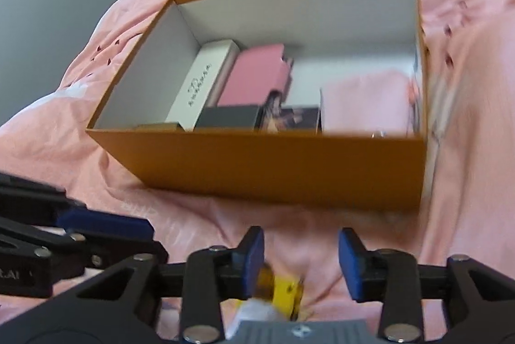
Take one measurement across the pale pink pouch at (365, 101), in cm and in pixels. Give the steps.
Actual span ≈ 8.2 cm
Endpoints: (321, 103), (410, 101)
Apparent span = √((410 − 321)² + (103 − 101)²) = 89 px
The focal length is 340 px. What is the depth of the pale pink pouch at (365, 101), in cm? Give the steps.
Depth = focal length × actual span / apparent span = 340 × 8.2 / 89 = 31.3 cm
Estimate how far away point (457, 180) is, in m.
0.24
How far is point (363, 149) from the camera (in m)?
0.21
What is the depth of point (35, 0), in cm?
100.7
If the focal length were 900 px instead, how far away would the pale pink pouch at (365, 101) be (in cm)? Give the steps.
Depth = focal length × actual span / apparent span = 900 × 8.2 / 89 = 82.9 cm
